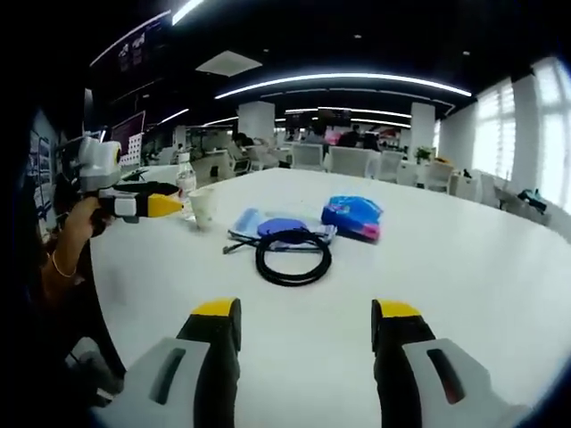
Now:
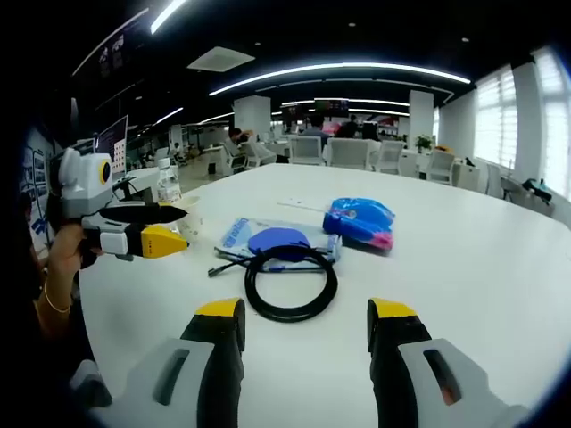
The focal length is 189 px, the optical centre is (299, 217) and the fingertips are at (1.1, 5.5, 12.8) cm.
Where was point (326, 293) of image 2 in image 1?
[322, 266]
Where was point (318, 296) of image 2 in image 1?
[316, 268]
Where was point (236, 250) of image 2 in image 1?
[247, 233]
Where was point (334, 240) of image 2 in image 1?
[330, 228]
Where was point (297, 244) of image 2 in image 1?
[299, 230]
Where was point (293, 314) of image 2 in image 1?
[294, 279]
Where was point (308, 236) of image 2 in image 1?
[308, 225]
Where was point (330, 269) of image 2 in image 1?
[326, 249]
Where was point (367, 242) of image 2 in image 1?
[358, 232]
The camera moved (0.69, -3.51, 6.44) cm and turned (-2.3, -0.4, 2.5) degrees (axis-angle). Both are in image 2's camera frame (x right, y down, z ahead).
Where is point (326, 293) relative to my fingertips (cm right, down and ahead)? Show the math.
Same point in image 1: (322, 266)
Lens distortion: too large to triangulate
Depth ≈ 22.5 cm
Right of the camera ≈ 3.4 cm
Down from the camera ≈ 9.7 cm
From the fingertips = (right, down, depth) − fingertips = (3.4, 9.7, 22.5) − (1.1, 5.5, 12.8) = (2.3, 4.2, 9.7) cm
Between the fingers? no
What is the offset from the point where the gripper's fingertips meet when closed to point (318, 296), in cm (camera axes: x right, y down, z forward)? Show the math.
Same point in image 1: (316, 268)
Lens distortion: too large to triangulate
Depth ≈ 22.2 cm
Right of the camera ≈ 2.4 cm
Down from the camera ≈ 10.0 cm
From the fingertips = (right, down, depth) − fingertips = (2.4, 10.0, 22.2) − (1.1, 5.5, 12.8) = (1.3, 4.5, 9.4) cm
Between the fingers? no
